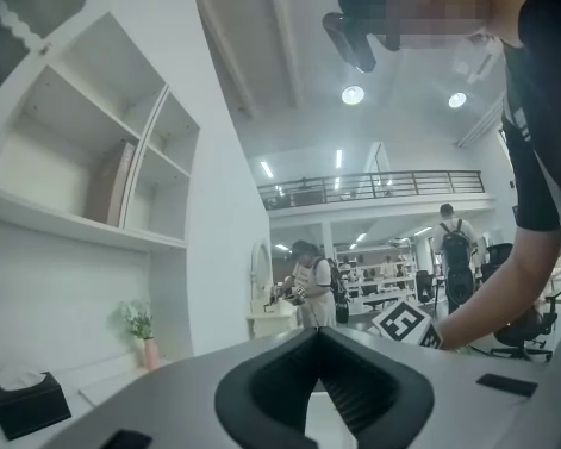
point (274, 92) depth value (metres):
4.37
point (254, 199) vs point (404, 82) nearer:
point (254, 199)
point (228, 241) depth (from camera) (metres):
1.65
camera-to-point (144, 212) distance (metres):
0.82
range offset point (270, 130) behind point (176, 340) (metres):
4.34
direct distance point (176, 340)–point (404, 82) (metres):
5.95
